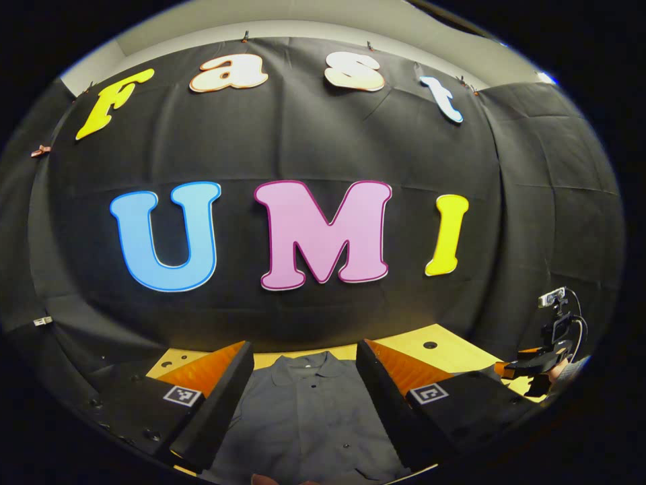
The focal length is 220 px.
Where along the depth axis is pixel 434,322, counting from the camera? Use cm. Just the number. 73.8
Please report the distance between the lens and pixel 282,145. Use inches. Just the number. 19.0
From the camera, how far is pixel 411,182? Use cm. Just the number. 57.0
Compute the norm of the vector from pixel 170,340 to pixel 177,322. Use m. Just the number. 0.125
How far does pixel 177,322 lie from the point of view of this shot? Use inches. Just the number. 20.2
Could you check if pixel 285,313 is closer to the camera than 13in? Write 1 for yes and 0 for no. 0
